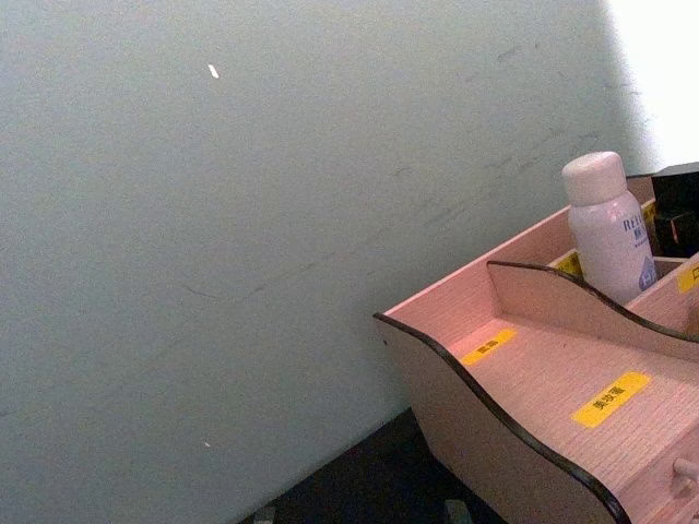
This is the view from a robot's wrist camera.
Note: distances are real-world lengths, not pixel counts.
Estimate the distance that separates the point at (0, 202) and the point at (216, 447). 27 centimeters
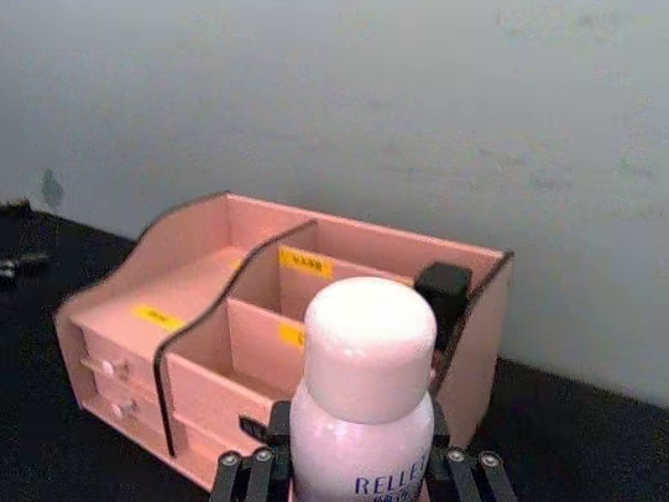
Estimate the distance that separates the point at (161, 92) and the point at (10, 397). 38 centimeters
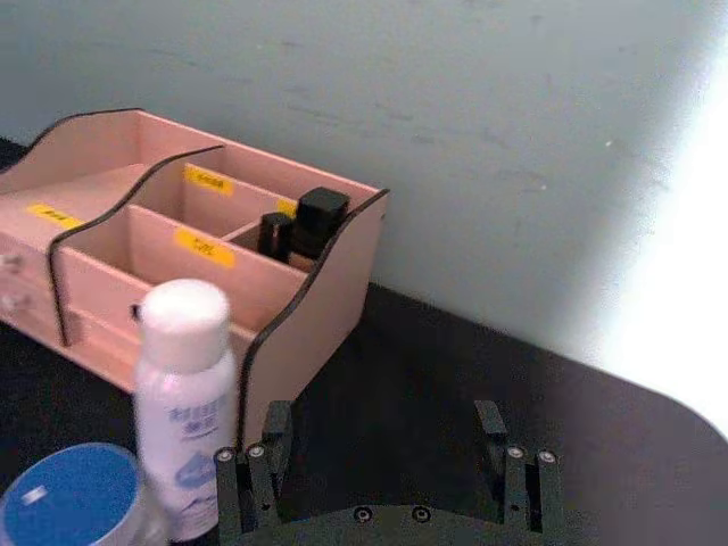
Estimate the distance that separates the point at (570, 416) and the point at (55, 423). 38 centimeters
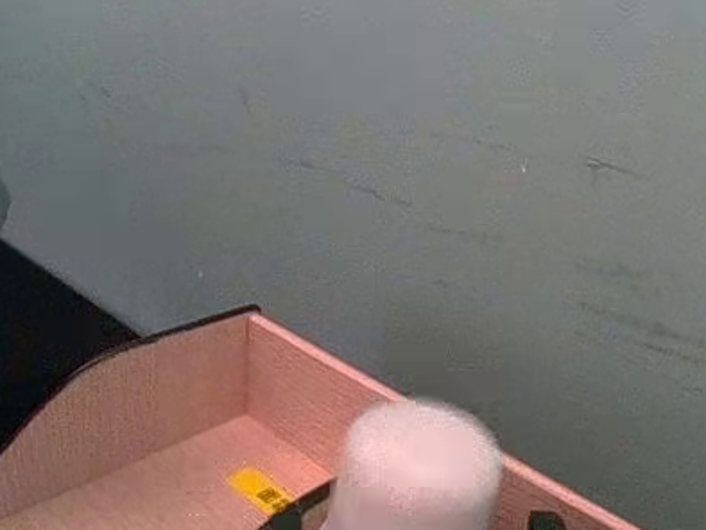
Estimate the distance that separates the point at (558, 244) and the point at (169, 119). 29 centimeters
